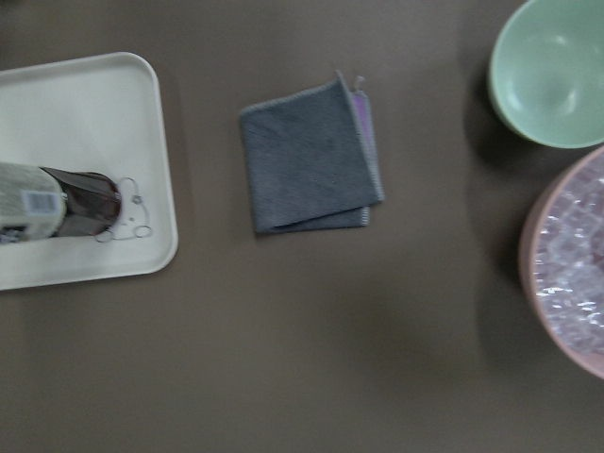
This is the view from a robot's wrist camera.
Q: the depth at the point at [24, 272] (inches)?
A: ~18.2in
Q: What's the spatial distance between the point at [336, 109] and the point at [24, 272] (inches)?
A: ~14.5in
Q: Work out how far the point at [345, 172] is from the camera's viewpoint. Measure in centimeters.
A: ~42.4cm
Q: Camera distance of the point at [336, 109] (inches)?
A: ~16.7in
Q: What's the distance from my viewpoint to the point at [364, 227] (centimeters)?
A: ~43.5cm
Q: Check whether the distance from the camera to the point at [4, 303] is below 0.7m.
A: yes
